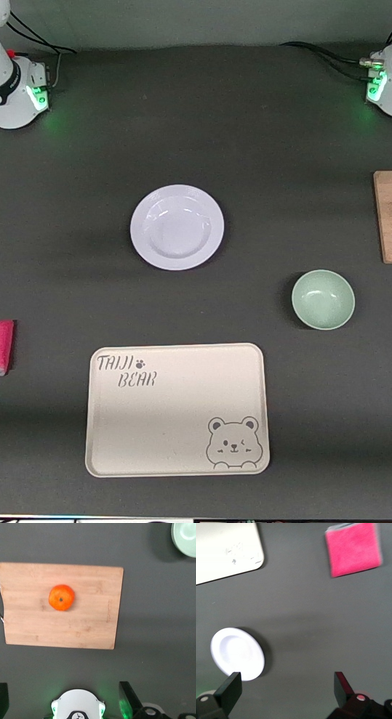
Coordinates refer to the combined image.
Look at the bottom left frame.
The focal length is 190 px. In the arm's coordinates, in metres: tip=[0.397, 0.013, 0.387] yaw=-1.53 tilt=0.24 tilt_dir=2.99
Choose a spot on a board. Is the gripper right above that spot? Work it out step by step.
Board: at (90, 625)
Where the gripper would land: (78, 601)
Error right in the image ≈ 0.032 m
Error up in the image ≈ -0.072 m
Image right, in the arm's axes = (cos(yaw), sin(yaw)) = (cos(-1.53), sin(-1.53)) = (0.041, -0.999)
Image up, in the arm's axes = (-sin(yaw), cos(yaw)) = (0.999, 0.041)
Move = error right × image right + error up × image up = 0.032 × (0.041, -0.999) + (-0.072) × (0.999, 0.041) = (-0.071, -0.035) m
New position = tip + move = (0.397, 0.013) + (-0.071, -0.035) = (0.326, -0.022) m
Length of the move = √((-0.071)² + (-0.035)²) = 0.079 m
Lined up (within 0.02 m)? 0.079 ≥ 0.02, so no
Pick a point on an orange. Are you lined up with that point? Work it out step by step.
Orange: at (61, 596)
Where the gripper would land: (78, 601)
Error right in the image ≈ -0.040 m
Error up in the image ≈ 0.024 m
Image right, in the arm's axes = (cos(yaw), sin(yaw)) = (cos(-1.53), sin(-1.53)) = (0.041, -0.999)
Image up, in the arm's axes = (-sin(yaw), cos(yaw)) = (0.999, 0.041)
Move = error right × image right + error up × image up = -0.040 × (0.041, -0.999) + 0.024 × (0.999, 0.041) = (0.022, 0.041) m
New position = tip + move = (0.397, 0.013) + (0.022, 0.041) = (0.419, 0.054) m
Length of the move = √(0.022² + 0.041²) = 0.047 m
Lined up (within 0.02 m)? 0.047 ≥ 0.02, so no
